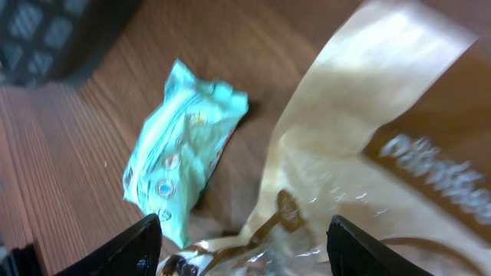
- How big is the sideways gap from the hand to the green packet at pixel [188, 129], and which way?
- Left by 3.4 cm.
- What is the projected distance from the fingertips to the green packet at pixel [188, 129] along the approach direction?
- 6.9 cm.
